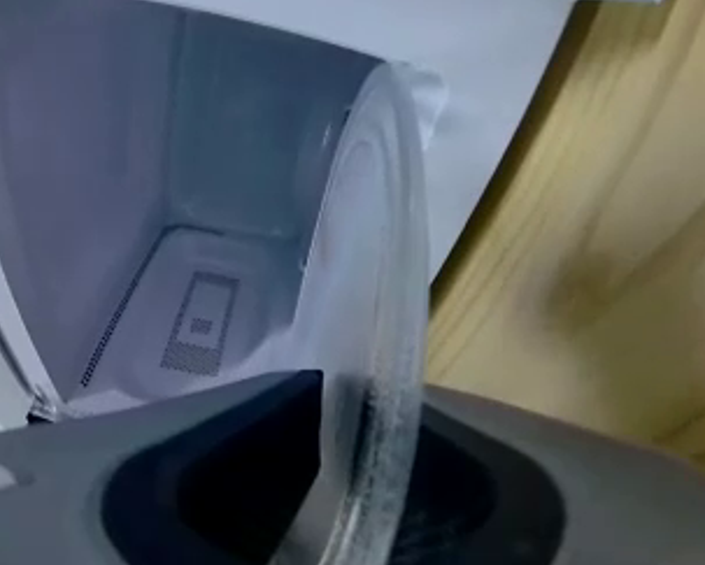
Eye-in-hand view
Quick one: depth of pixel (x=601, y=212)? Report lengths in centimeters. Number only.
9.9
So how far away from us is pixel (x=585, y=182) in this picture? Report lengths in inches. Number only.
4.1
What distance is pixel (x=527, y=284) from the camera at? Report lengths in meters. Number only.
0.130
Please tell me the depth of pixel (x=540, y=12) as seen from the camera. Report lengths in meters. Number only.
0.084
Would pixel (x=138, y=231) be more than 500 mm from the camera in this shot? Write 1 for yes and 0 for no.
0
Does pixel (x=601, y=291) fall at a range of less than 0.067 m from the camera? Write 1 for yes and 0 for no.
0
